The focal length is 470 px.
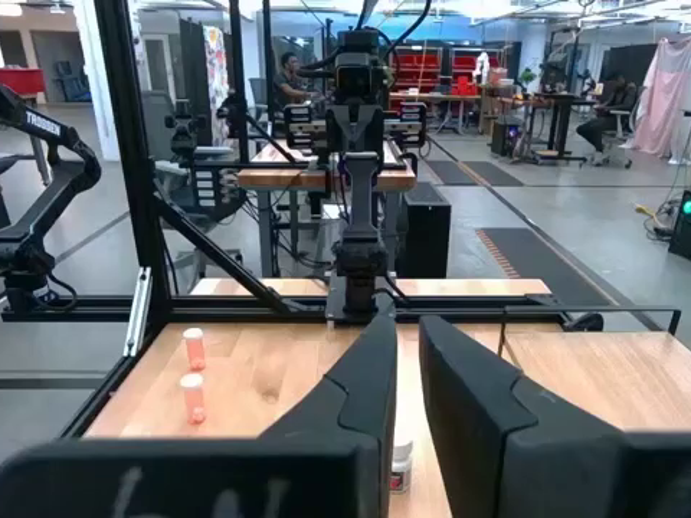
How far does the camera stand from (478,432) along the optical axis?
0.225 feet

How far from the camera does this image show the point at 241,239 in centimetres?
283.2

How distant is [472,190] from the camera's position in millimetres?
4507

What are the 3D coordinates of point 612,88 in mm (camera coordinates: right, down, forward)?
(2940, -1876, 4915)

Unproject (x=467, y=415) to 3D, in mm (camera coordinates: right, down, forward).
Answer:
(20, 25, 74)

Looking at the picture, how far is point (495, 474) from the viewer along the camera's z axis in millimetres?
62

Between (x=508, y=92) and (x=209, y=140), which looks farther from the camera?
(x=508, y=92)

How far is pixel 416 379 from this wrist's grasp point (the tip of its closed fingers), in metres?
0.60

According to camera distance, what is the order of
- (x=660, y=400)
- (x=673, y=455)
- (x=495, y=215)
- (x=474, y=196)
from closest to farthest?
(x=673, y=455), (x=660, y=400), (x=495, y=215), (x=474, y=196)

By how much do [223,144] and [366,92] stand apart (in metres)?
2.22

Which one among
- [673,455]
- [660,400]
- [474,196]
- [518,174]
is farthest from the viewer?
[518,174]

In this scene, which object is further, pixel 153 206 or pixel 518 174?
pixel 518 174

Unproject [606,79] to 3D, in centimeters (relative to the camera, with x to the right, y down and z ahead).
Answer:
(299.2, -204.9, 511.5)

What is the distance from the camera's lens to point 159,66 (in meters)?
3.06

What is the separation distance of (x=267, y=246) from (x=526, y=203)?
9.410 ft

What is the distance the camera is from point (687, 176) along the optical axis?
15.080ft

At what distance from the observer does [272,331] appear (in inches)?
31.66

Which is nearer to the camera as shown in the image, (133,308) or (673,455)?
(673,455)

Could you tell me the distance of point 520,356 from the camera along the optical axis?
0.48 m

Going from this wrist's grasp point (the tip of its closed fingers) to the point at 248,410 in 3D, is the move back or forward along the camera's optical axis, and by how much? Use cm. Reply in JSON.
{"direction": "forward", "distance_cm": 51.6}

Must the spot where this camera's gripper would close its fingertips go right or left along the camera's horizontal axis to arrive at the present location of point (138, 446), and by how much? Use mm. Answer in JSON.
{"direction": "left", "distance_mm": 32}

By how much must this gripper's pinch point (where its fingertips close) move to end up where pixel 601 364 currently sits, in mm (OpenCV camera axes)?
(248, 91, 355)

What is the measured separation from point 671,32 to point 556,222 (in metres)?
3.03

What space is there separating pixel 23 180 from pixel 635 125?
6.03 m

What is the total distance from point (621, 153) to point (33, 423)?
5997 mm

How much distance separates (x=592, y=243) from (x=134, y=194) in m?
3.33

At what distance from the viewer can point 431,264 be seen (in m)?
2.59
